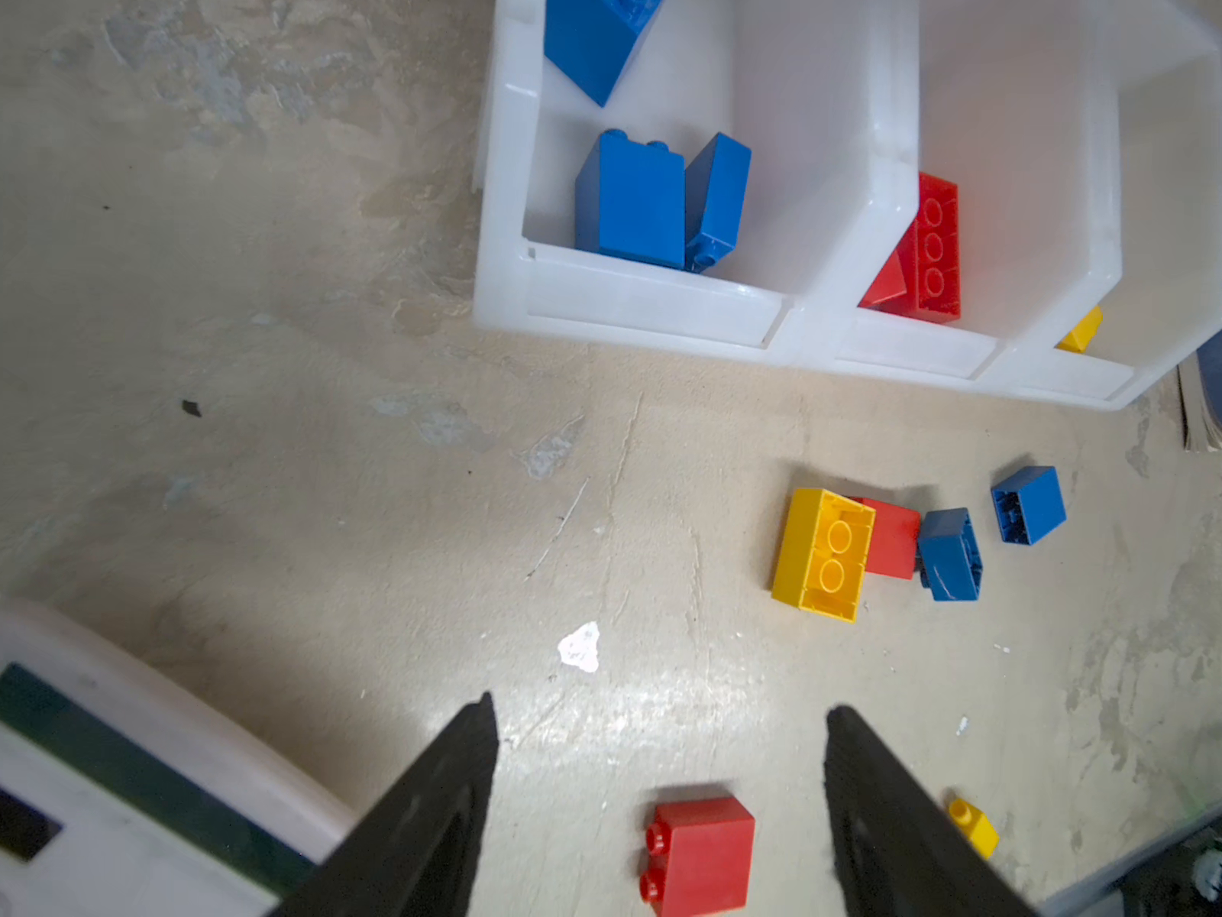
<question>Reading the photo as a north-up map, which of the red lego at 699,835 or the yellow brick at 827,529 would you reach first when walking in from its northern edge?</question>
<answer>The yellow brick</answer>
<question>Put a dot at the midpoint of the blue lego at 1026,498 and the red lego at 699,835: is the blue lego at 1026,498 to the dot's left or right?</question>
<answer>Right</answer>
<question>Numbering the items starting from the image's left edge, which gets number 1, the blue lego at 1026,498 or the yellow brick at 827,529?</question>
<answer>The yellow brick</answer>
